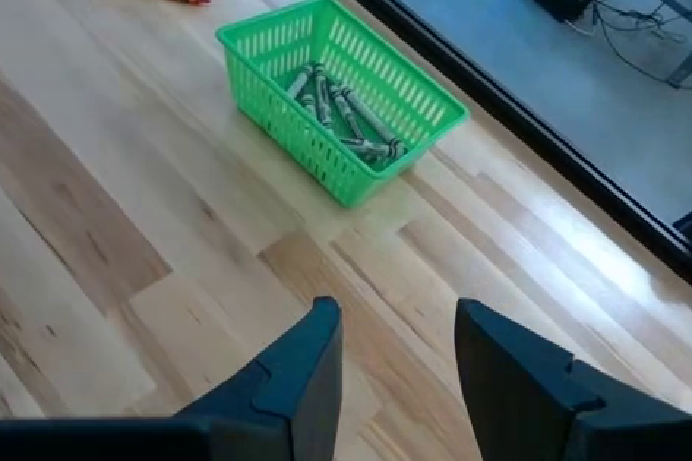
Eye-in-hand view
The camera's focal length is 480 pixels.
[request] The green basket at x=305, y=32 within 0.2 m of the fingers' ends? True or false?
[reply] false
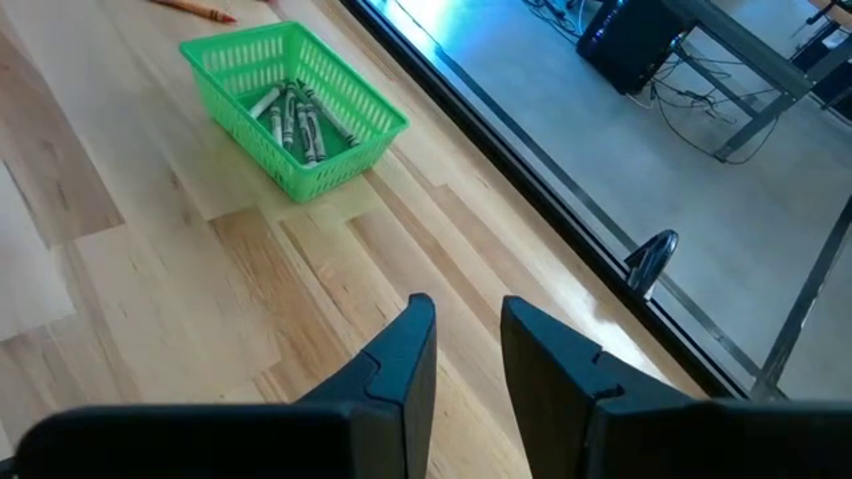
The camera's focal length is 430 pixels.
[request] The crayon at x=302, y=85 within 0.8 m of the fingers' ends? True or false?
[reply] true
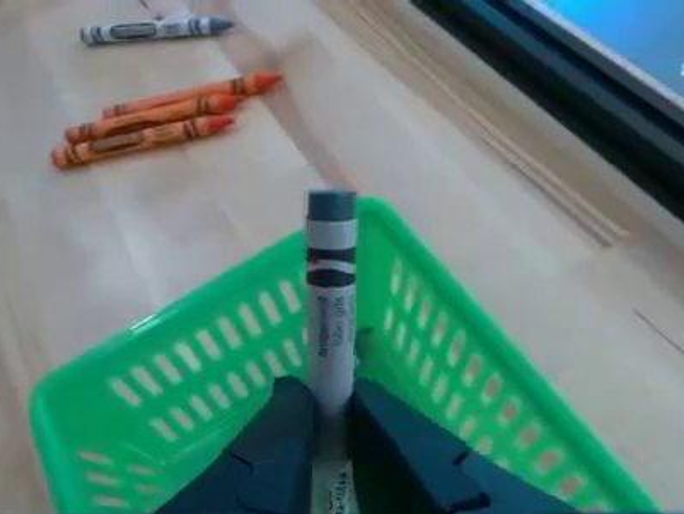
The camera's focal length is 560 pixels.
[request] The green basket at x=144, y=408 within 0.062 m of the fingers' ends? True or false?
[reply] false
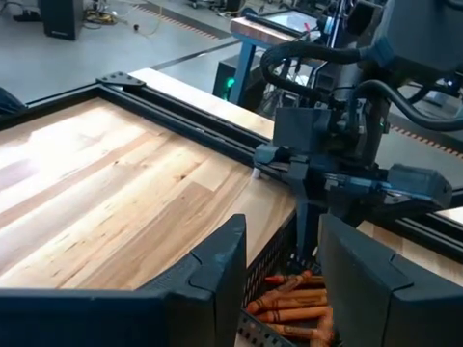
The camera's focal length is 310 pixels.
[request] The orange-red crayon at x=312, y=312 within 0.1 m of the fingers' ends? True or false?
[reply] false
